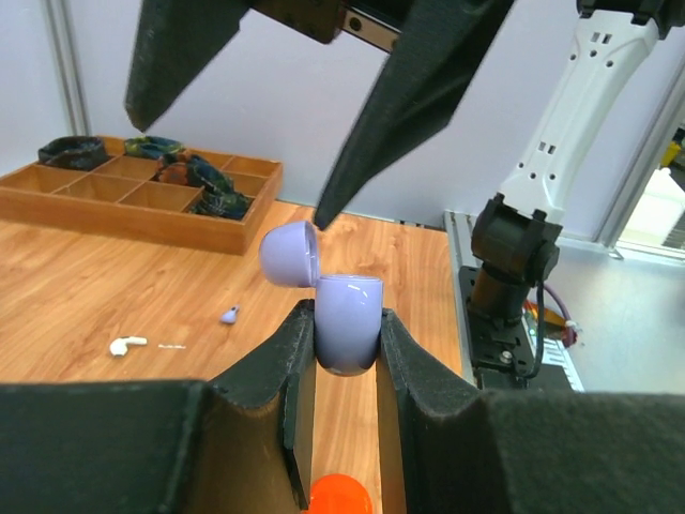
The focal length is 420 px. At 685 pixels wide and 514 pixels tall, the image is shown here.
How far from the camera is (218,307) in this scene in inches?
18.62

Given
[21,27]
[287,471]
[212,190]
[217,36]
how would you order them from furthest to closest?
[21,27]
[212,190]
[217,36]
[287,471]

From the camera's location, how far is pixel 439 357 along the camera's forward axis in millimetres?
454

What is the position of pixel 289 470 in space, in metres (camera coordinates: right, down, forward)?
(-0.012, 0.043, 0.085)

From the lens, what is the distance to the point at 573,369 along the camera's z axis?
18.16 inches

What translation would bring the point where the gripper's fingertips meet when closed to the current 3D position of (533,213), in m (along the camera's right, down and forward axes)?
(0.189, -0.067, 0.275)

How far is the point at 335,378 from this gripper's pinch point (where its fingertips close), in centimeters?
27.6

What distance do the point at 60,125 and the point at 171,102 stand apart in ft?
2.655

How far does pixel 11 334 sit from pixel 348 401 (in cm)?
33.0

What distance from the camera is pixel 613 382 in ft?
1.489

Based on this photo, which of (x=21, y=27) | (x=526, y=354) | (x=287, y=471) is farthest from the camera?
(x=21, y=27)

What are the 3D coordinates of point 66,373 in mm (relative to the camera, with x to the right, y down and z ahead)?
(-252, 100, 368)

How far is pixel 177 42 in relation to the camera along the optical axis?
0.141 m

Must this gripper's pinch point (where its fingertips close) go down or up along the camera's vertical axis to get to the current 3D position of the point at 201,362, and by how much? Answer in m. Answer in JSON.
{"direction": "down", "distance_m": 0.080}

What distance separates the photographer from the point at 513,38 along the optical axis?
65.2cm

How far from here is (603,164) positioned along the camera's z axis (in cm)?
71.6

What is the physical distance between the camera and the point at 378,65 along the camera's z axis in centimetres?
69.6

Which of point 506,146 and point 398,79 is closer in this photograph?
point 398,79

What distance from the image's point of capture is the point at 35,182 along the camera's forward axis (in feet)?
1.996

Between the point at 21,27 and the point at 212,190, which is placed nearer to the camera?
the point at 212,190

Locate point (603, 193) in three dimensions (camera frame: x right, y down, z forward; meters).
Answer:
(0.454, -0.120, 0.739)

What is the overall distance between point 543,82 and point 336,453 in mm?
652

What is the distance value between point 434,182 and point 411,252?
203mm

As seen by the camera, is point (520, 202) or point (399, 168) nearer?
point (520, 202)

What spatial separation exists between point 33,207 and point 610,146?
34.82 inches

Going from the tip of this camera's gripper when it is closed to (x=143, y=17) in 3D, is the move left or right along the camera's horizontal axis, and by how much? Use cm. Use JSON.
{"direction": "left", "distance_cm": 6.3}

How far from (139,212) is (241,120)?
1.013 ft
